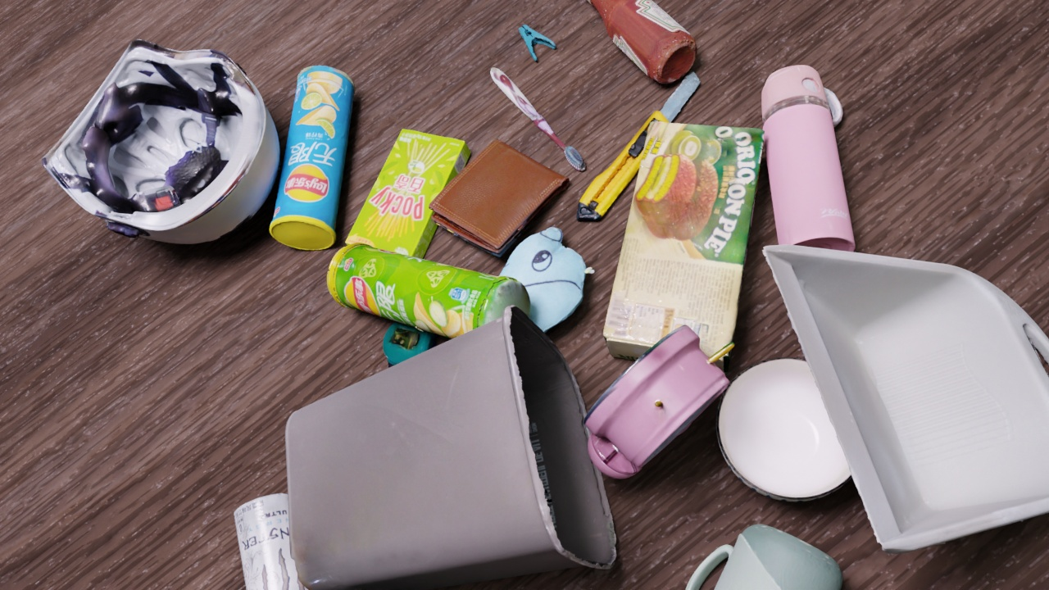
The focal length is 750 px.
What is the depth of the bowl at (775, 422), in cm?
63.2
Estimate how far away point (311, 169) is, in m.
0.836
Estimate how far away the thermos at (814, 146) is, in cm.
72.9
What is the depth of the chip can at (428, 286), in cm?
73.3
